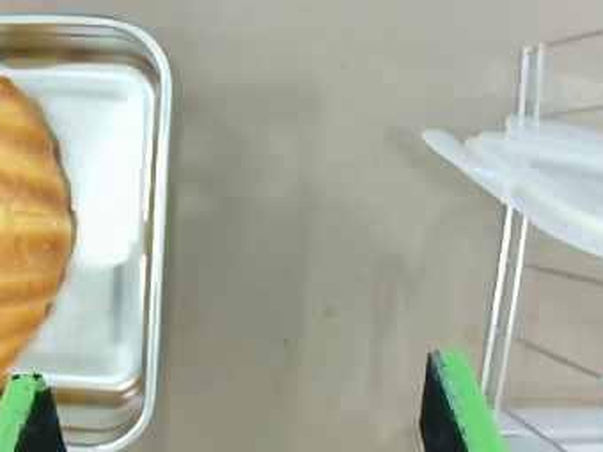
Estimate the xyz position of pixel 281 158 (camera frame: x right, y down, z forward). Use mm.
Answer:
(-10, -33, 315)

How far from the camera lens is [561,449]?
0.337 metres

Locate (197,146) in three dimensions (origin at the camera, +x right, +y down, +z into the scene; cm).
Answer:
(-5.0, -3.9, 30.9)

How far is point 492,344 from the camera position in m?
0.335

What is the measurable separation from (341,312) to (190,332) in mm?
76

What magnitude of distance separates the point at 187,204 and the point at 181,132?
0.117ft

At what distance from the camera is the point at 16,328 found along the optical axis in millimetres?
275

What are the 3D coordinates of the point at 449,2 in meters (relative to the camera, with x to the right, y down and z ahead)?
(0.080, -0.119, 0.326)

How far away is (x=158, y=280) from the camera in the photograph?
0.294 meters

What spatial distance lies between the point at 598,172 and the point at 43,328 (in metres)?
0.313

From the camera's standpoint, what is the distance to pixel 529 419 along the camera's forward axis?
1.116 feet

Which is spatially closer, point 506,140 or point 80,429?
point 80,429

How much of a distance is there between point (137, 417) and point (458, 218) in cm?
18.9

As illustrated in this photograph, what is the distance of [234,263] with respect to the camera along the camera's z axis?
1.028 feet

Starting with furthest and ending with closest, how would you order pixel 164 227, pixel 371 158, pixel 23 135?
pixel 371 158, pixel 164 227, pixel 23 135

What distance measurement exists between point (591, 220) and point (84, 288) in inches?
9.14

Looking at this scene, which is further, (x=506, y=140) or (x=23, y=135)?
(x=506, y=140)

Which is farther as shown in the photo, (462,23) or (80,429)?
(462,23)

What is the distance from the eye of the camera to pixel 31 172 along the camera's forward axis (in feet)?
0.878

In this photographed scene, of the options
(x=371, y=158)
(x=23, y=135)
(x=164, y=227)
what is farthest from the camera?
(x=371, y=158)

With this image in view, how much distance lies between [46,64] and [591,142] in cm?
29.7

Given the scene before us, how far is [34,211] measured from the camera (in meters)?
0.266

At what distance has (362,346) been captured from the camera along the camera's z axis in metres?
0.324
